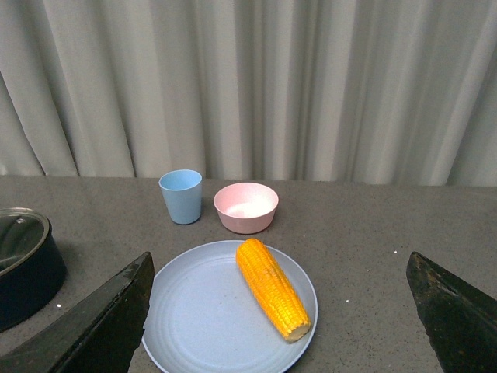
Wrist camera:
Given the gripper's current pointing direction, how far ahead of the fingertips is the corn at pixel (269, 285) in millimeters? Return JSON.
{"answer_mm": 203}

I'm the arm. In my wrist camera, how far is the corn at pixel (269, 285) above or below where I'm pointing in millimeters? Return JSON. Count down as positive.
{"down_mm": 231}

